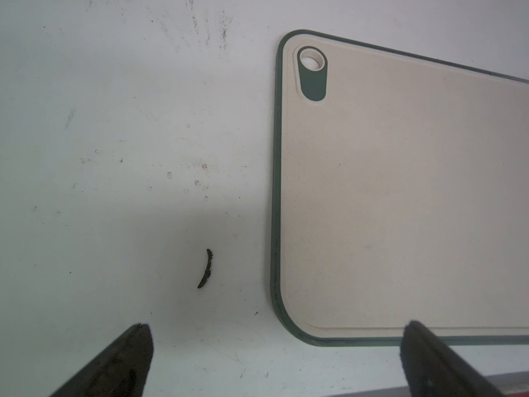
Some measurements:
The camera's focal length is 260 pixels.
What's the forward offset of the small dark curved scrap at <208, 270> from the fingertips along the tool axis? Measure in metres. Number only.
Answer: 0.079
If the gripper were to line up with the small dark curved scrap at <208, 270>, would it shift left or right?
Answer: left
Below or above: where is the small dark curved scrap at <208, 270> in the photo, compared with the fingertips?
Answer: above
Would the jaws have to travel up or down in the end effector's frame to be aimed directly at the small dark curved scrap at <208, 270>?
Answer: down
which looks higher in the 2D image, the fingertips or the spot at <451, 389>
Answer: the fingertips
